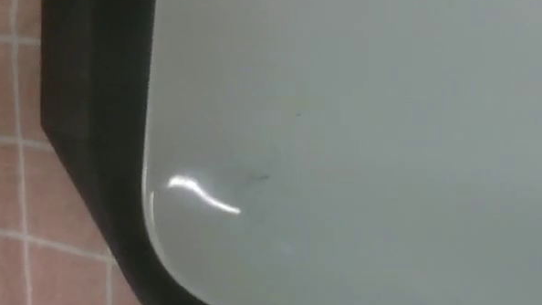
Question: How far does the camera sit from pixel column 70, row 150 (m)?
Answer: Roughly 0.298 m from the viewpoint.

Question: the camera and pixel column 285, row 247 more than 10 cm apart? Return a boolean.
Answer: true

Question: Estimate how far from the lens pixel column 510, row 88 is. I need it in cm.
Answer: 21.9 cm, roughly.

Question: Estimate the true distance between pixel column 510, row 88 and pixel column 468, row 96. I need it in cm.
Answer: Straight line: 1.3 cm.

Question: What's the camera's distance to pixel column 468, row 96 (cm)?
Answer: Maybe 22.7 cm.

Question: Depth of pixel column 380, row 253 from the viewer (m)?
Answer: Depth: 0.251 m.

